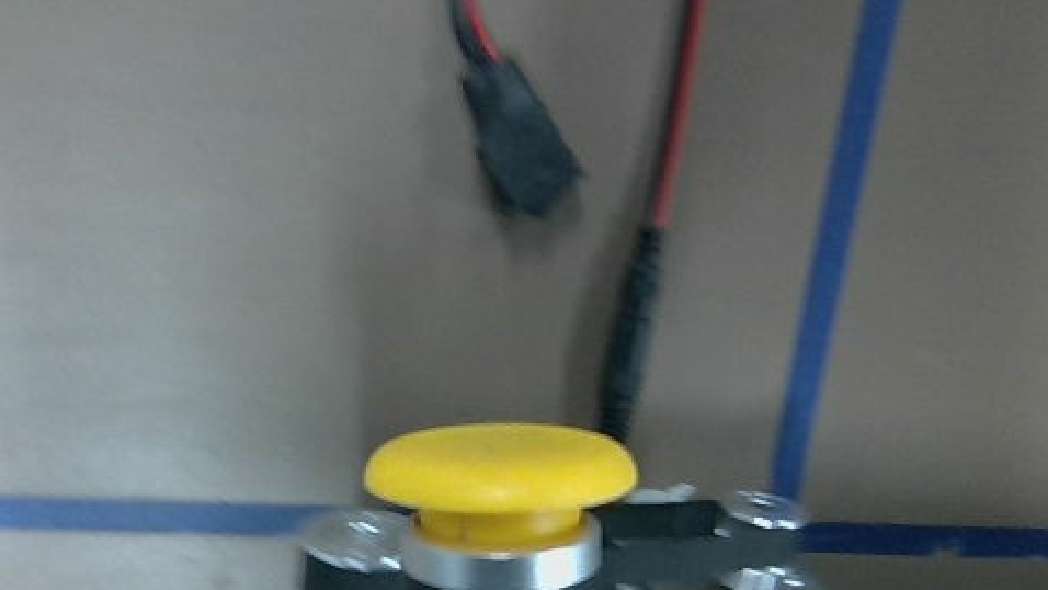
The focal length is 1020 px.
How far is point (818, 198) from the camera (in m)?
0.266
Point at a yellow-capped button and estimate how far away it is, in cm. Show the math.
Position in the image: (494, 488)
Endpoints: (367, 486), (634, 486)
Size in the image = 634 - 367 = 267 px
Actual size ~ 4.1 cm
Distance = focal length * actual size / size in the image = 1020 * 4.1 / 267 = 15.7 cm
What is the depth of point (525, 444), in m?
0.162
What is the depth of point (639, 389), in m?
0.274
